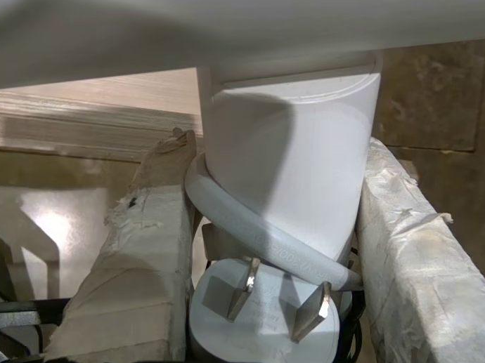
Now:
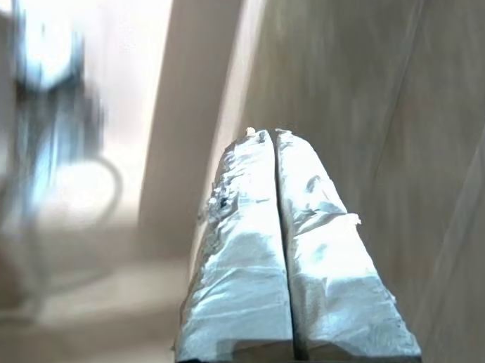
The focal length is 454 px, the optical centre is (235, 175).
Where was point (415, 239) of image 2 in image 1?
out of view
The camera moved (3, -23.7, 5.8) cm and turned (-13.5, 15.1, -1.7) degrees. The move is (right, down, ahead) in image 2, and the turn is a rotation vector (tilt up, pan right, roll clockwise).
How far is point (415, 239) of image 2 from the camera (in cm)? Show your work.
Match in image 1: out of view, so can't triangulate
Depth ≈ 34.0 cm
